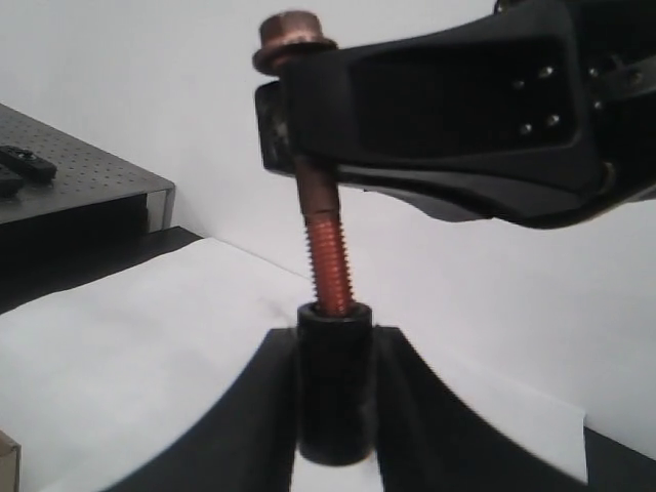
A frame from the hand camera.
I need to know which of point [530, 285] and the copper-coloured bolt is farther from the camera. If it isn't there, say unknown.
Point [530, 285]
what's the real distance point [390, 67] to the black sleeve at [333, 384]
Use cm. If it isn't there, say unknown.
~7.0 cm
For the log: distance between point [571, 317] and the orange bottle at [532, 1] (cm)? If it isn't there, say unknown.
unknown
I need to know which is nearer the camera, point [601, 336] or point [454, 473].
Point [454, 473]
